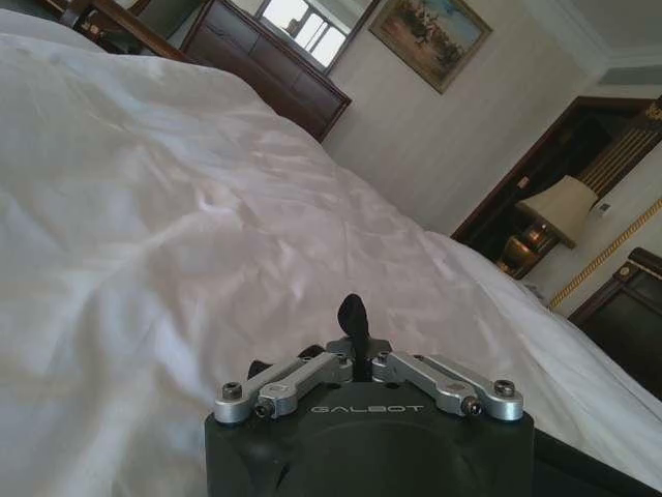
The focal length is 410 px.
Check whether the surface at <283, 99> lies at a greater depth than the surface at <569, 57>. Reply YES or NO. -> NO
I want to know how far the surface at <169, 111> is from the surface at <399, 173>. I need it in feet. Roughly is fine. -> 10 feet
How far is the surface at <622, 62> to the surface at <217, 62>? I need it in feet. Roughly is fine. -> 10 feet
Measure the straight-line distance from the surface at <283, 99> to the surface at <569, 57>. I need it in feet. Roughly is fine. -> 8 feet
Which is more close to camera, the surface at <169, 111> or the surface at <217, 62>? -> The surface at <169, 111>
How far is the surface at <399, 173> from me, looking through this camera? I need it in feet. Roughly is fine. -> 12 feet
